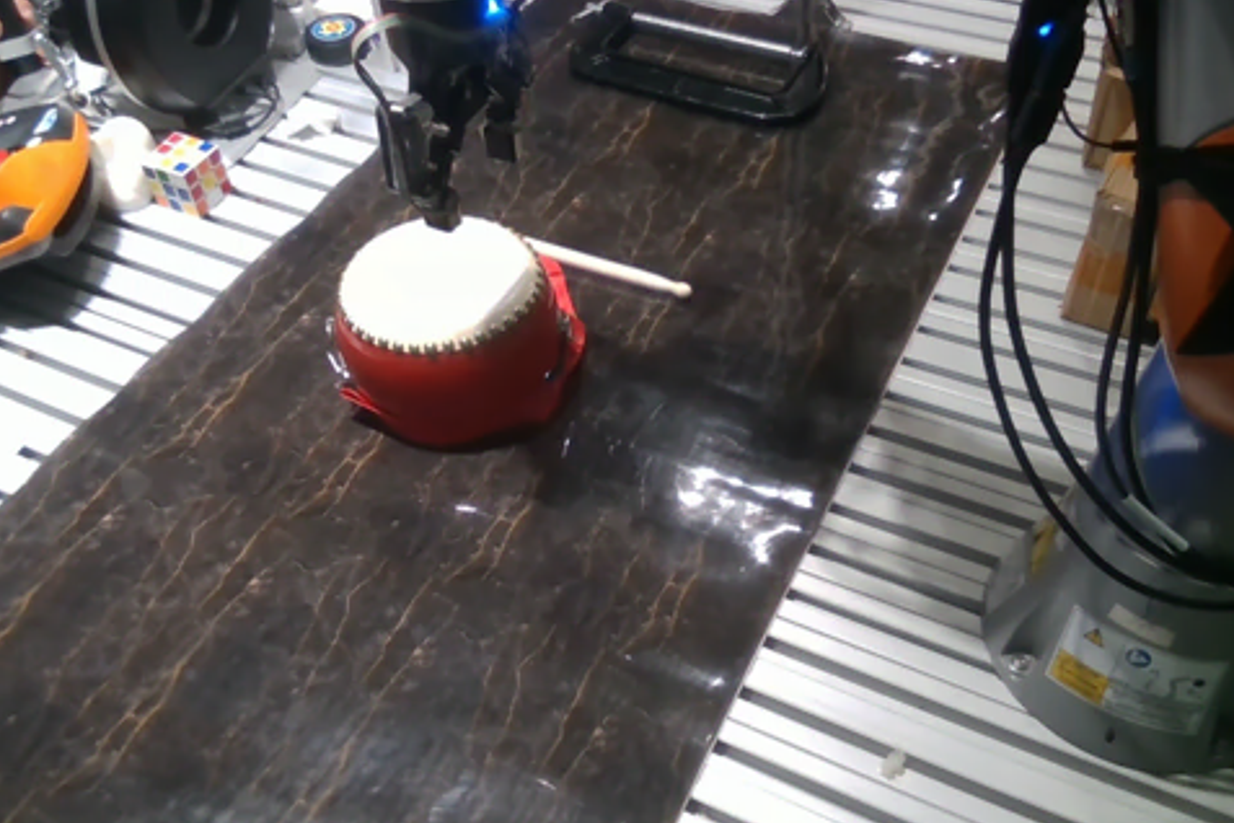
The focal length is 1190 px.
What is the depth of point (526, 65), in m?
0.83
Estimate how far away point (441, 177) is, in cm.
77.7
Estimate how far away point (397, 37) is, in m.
0.73
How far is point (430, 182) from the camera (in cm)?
77.5
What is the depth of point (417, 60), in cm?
73.0
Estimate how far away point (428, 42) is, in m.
0.72
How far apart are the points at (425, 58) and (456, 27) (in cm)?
2.9
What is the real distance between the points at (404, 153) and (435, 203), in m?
0.05
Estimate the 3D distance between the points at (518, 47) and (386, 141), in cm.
13.2
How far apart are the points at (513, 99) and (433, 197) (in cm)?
10.1
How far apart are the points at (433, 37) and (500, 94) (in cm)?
9.3
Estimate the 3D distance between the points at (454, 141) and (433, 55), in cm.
6.1
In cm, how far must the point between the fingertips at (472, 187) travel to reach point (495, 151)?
4.2
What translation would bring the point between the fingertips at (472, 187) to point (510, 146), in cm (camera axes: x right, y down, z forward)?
2.6, -3.3, 1.4
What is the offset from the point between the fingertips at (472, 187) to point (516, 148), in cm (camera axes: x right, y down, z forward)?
3.0, -3.1, 1.5
